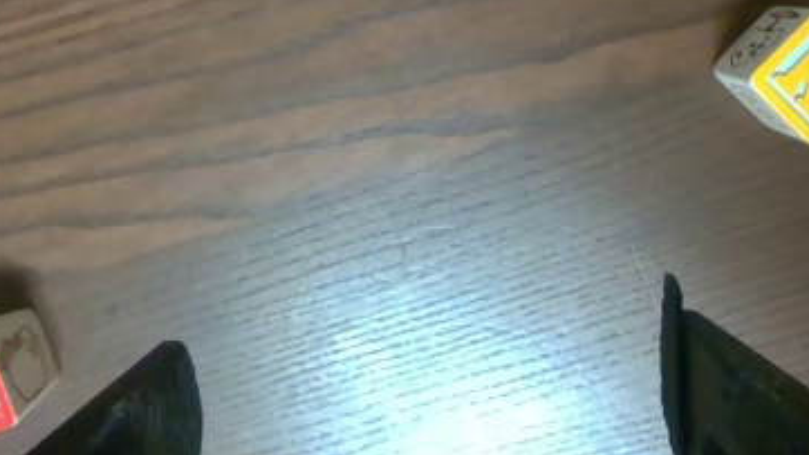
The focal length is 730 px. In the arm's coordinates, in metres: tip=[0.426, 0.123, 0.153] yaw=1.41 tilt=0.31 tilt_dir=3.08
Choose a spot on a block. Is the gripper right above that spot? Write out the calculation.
Block: at (798, 70)
Spot straight below the gripper: (425, 168)
Offset right in the image ~ 0.110 m
Offset up in the image ~ 0.037 m
Image right, in the arm's axes = (cos(yaw), sin(yaw)) = (cos(1.41), sin(1.41)) = (0.160, 0.987)
Image up, in the arm's axes = (-sin(yaw), cos(yaw)) = (-0.987, 0.160)
Move = offset right * image right + offset up * image up = 0.110 * (0.160, 0.987) + 0.037 * (-0.987, 0.160) = (-0.019, 0.114) m
Goal = tip + move = (0.426, 0.123) + (-0.019, 0.114) = (0.407, 0.237) m
Length of the move = sqrt((-0.019)**2 + 0.114**2) = 0.116 m
Lined up (within 0.02 m)? 0.116 >= 0.02, so no
